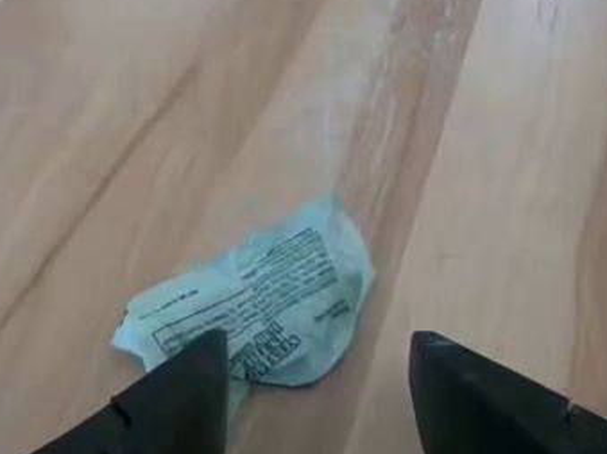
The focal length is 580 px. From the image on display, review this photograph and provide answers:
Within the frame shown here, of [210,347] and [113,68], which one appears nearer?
[210,347]

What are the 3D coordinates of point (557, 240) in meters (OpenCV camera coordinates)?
(0.058, 0.003, 0.137)

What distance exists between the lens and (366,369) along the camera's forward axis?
11.4cm

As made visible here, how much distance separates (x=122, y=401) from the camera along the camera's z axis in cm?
7.3

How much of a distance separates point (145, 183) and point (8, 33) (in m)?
0.075

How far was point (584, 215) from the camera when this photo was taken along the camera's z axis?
14.2 cm

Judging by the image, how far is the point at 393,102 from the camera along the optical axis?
0.161 metres

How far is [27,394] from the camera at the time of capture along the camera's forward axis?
0.343 feet

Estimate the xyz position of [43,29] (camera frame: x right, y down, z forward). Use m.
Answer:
(-0.078, -0.059, 0.170)

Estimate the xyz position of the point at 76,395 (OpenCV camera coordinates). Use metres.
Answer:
(-0.043, 0.032, 0.105)

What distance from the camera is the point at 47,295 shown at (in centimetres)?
11.7

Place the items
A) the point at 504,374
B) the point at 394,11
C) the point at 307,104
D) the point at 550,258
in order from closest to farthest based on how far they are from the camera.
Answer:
the point at 504,374, the point at 550,258, the point at 307,104, the point at 394,11

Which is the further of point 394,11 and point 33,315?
point 394,11

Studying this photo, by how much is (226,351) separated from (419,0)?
0.457 ft

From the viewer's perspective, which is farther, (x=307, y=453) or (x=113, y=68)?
(x=113, y=68)

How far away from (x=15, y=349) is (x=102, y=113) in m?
0.068

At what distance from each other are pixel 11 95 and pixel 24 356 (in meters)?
0.079

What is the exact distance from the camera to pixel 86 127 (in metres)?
0.147

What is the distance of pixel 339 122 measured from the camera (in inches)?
6.08

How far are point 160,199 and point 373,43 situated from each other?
0.083 m

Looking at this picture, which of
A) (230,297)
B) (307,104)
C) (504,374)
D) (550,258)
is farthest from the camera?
(307,104)

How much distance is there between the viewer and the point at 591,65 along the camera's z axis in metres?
0.177

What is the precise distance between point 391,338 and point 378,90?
0.247ft
